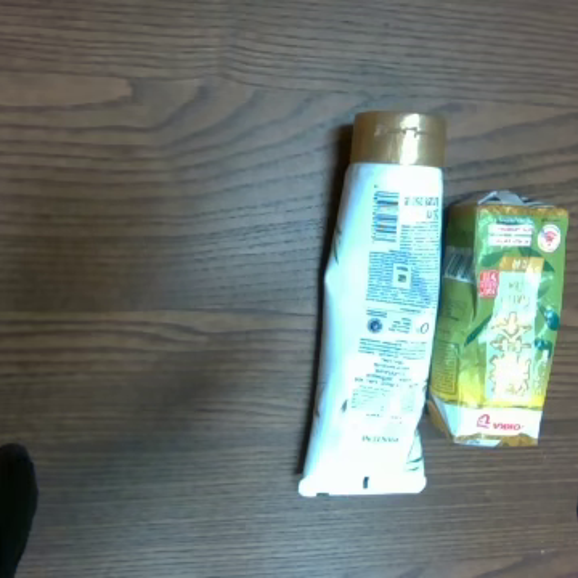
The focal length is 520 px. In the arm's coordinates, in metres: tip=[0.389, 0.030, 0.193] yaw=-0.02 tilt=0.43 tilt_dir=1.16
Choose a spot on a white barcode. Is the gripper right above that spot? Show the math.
White barcode: pixel (384, 214)
Going straight down, the gripper lands at: (235, 331)
Error right in the image ≈ 0.071 m
Error up in the image ≈ 0.063 m
Image right, in the arm's axes = (cos(yaw), sin(yaw)) = (cos(-0.02), sin(-0.02)) = (1.000, -0.020)
Image up, in the arm's axes = (-sin(yaw), cos(yaw)) = (0.020, 1.000)
Move = error right * image right + error up * image up = 0.071 * (1.000, -0.020) + 0.063 * (0.020, 1.000) = (0.072, 0.062) m
New position = tip + move = (0.389, 0.030) + (0.072, 0.062) = (0.461, 0.092) m
Distance to move = sqrt(0.072^2 + 0.062^2) = 0.095 m
Lined up (within 0.02 m)? 0.095 >= 0.02, so no
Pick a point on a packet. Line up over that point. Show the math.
Packet: pixel (498, 321)
Going straight down, the gripper lands at: (235, 331)
Error right in the image ≈ 0.128 m
Error up in the image ≈ 0.011 m
Image right, in the arm's axes = (cos(yaw), sin(yaw)) = (cos(-0.02), sin(-0.02)) = (1.000, -0.020)
Image up, in the arm's axes = (-sin(yaw), cos(yaw)) = (0.020, 1.000)
Move = error right * image right + error up * image up = 0.128 * (1.000, -0.020) + 0.011 * (0.020, 1.000) = (0.128, 0.008) m
New position = tip + move = (0.389, 0.030) + (0.128, 0.008) = (0.517, 0.038) m
Distance to move = sqrt(0.128^2 + 0.008^2) = 0.128 m
Lined up already (within 0.02 m)? 0.128 >= 0.02, so no
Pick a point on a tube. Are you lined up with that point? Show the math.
Tube: pixel (363, 459)
Going straight down, the gripper lands at: (235, 331)
Error right in the image ≈ 0.068 m
Error up in the image ≈ -0.069 m
Image right, in the arm's axes = (cos(yaw), sin(yaw)) = (cos(-0.02), sin(-0.02)) = (1.000, -0.020)
Image up, in the arm's axes = (-sin(yaw), cos(yaw)) = (0.020, 1.000)
Move = error right * image right + error up * image up = 0.068 * (1.000, -0.020) + (-0.069) * (0.020, 1.000) = (0.067, -0.070) m
New position = tip + move = (0.389, 0.030) + (0.067, -0.070) = (0.456, -0.040) m
Distance to move = sqrt(0.067^2 + (-0.070)^2) = 0.097 m
Lined up (within 0.02 m)? 0.097 >= 0.02, so no
